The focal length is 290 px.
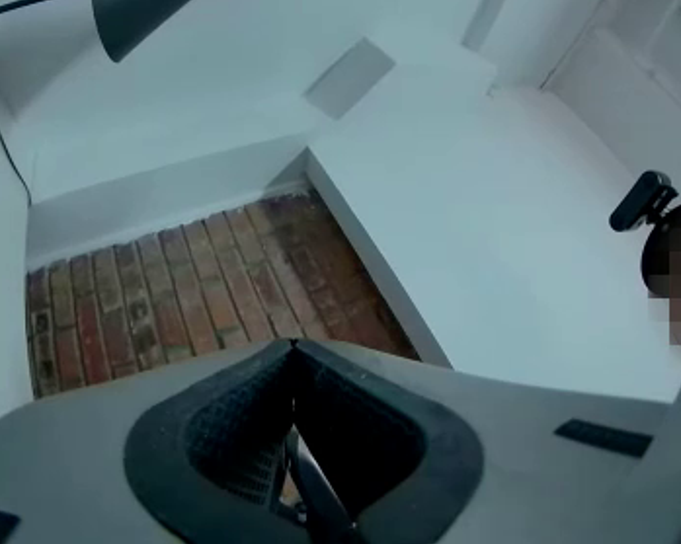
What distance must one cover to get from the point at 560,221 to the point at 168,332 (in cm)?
107.6

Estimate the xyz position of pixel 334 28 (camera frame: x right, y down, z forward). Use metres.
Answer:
(0.007, -0.555, 0.531)

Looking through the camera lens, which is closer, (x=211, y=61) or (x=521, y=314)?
(x=211, y=61)

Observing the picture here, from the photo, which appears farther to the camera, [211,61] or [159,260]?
[159,260]

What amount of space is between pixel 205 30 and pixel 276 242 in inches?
19.38

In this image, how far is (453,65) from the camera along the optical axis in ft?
2.150

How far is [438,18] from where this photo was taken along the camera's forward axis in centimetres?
64.7

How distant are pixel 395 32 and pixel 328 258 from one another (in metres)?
0.635

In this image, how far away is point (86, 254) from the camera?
20.62 inches

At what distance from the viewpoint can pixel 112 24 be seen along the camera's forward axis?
0.167 m

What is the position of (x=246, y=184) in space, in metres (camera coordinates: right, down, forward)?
(-0.225, -0.209, 0.661)

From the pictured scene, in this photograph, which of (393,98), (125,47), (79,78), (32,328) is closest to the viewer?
(125,47)

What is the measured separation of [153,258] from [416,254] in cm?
57.2

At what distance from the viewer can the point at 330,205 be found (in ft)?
2.261

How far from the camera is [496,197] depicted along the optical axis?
763mm

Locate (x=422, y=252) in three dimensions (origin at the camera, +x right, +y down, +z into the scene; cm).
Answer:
(17.2, -3.8, 62.3)

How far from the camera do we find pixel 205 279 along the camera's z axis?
0.601m

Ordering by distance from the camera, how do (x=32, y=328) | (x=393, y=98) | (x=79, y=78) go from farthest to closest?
1. (x=393, y=98)
2. (x=32, y=328)
3. (x=79, y=78)

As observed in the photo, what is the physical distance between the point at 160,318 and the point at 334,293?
0.377m

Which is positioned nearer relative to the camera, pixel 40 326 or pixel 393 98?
pixel 40 326

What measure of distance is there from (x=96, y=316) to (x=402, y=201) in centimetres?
71.1

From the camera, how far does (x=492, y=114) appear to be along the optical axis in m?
0.971

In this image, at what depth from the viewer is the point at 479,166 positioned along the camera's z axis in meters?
0.799
